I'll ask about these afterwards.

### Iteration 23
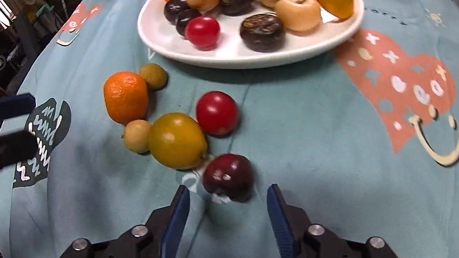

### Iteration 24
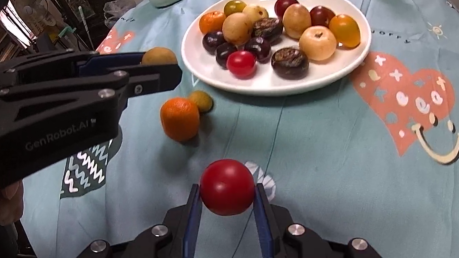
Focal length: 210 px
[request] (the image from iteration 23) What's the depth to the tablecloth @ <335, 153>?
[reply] 5.4 in
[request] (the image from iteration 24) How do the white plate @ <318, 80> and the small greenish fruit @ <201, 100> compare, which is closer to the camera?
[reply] the white plate
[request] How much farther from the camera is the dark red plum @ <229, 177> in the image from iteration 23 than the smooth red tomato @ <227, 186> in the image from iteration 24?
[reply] 0.8 in
